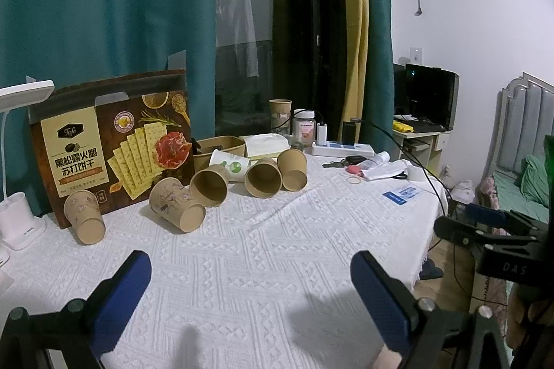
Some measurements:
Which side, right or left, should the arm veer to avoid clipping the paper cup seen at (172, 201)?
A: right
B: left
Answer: A: right
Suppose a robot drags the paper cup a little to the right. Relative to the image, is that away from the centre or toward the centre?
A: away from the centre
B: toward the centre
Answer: B: toward the centre
